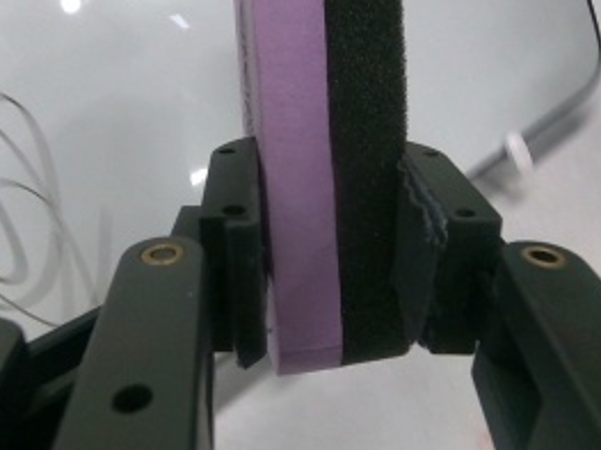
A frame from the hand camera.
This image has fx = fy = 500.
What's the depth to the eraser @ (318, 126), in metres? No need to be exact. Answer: 0.10m.
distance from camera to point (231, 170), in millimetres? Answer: 101mm.
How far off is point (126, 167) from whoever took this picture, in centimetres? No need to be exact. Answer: 18cm.
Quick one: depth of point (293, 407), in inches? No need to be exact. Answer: 8in.
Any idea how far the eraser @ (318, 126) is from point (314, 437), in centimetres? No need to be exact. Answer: 15cm.
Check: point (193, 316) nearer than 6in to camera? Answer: Yes.
